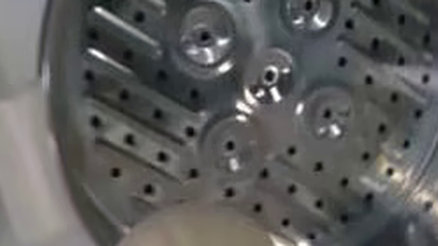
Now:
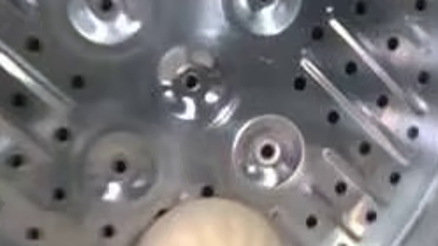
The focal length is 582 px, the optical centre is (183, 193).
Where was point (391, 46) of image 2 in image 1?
[401, 21]
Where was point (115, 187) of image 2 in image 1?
[229, 160]
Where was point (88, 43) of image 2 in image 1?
[196, 65]
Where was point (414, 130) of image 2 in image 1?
[426, 77]
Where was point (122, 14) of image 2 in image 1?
[216, 41]
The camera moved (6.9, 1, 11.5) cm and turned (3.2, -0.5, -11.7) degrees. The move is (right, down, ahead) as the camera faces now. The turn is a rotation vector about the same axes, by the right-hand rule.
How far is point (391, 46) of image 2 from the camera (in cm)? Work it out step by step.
Same point in image 1: (401, 21)
Lens distortion: small
Without the rotation = (401, 21) rotated by (-3.2, 0.5, 11.7) degrees = (431, 103)
Parallax in y = 103 - 46 = 57 px
Pixels from centre = 103 - 193 = -90 px
Depth = (focal length × move down - pixels from centre × move ahead) / parallax = (582 × 1 - (-90) × 11.5) / 57 = (582 - (-1035)) / 57 = 1617 / 57 = 28.4 cm
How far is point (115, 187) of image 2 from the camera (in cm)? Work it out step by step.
Same point in image 1: (229, 160)
Lens distortion: small
Without the rotation = (229, 160) rotated by (-3.2, 0.5, 11.7) degrees = (236, 203)
Parallax in x = 236 - 115 = 121 px
Pixels from centre = 236 - 183 = 53 px
Depth = (focal length × move right - pixels from centre × move ahead) / parallax = (582 × 6.9 - 53 × 11.5) / 121 = (4015.8 - 609.5) / 121 = 3406.3 / 121 = 28.2 cm
